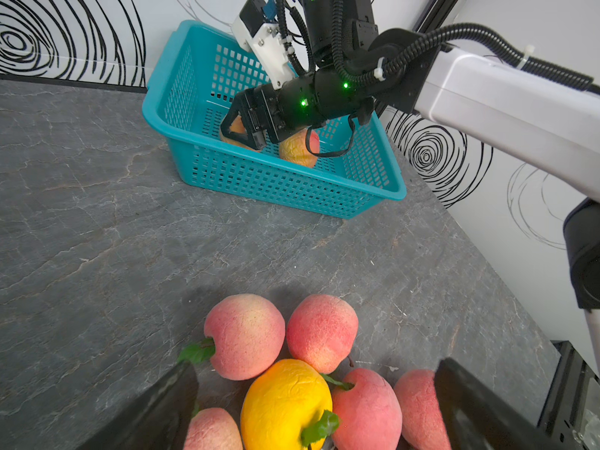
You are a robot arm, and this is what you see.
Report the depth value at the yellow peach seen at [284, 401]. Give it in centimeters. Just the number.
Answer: 20.3
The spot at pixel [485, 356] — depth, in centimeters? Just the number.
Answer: 40.6
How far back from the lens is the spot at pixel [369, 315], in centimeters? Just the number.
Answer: 36.3
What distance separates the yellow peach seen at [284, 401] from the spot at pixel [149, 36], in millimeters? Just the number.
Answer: 531
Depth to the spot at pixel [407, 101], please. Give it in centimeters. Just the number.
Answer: 23.8
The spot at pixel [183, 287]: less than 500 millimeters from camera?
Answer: yes
